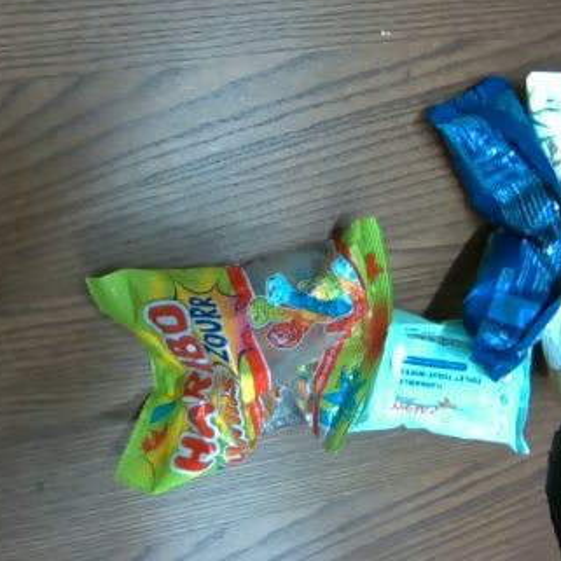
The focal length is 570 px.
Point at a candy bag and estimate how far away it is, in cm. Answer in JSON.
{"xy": [436, 394], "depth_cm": 33.8}
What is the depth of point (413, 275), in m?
0.363
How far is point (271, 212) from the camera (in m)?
0.340
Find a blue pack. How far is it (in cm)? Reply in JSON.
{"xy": [532, 261], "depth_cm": 32.7}
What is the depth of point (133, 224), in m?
0.326
